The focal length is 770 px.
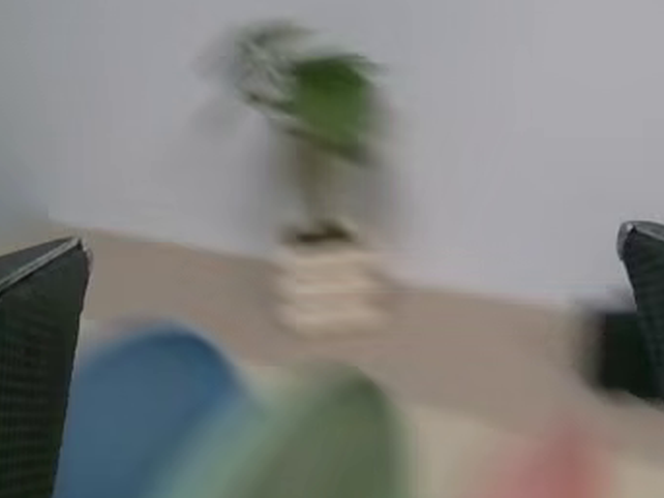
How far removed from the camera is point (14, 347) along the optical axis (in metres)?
0.075

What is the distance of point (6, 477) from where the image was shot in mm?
73

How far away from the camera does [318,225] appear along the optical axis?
2.679 feet

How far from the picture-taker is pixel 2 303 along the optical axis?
72 mm

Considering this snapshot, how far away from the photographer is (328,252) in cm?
71.0
